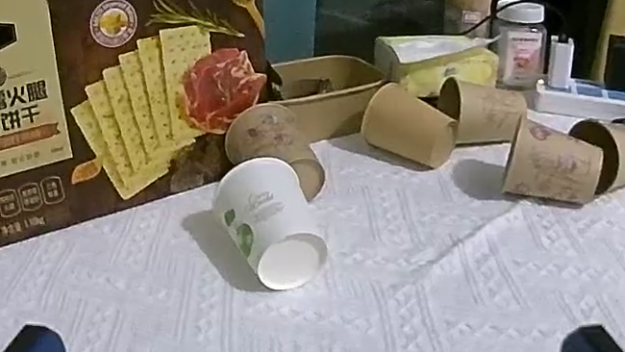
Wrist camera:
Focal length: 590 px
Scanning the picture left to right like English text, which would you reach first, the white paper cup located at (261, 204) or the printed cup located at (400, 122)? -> the white paper cup
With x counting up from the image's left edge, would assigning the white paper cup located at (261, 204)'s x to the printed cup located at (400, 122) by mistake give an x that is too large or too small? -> too small
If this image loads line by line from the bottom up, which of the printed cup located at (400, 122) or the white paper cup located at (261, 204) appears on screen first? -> the white paper cup
